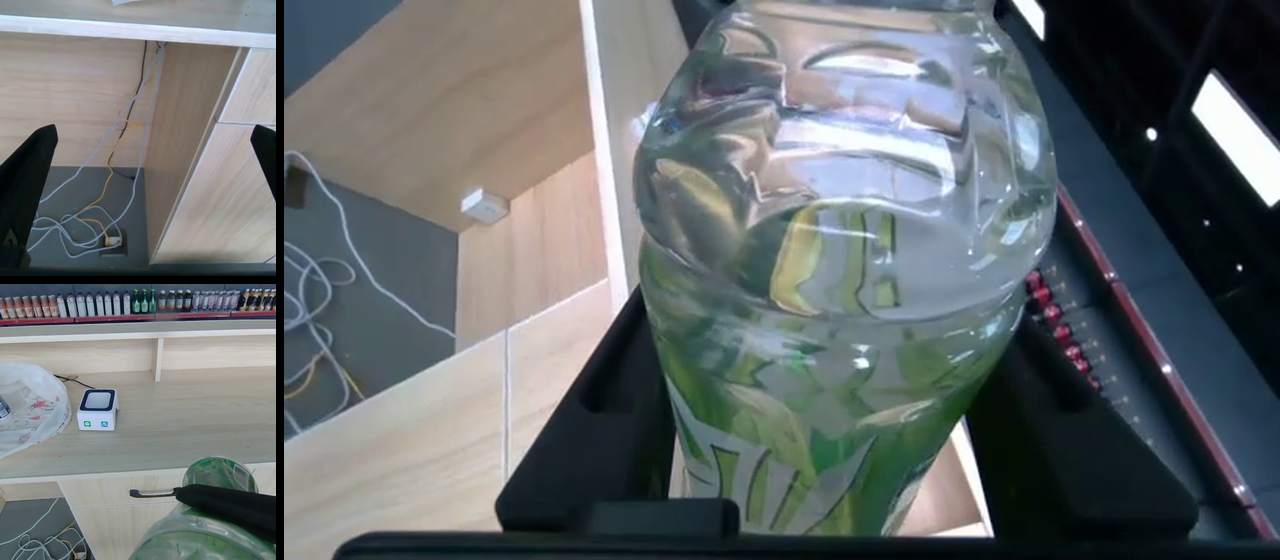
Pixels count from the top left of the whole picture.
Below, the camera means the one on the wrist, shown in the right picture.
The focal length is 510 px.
The 3D distance between the spot at (1079, 155) and the spot at (369, 101) comes to 2.467m.
The spot at (373, 260) has a depth from the camera of 1.214m.
The estimated depth of the spot at (385, 212) from the camera is 1.292m.
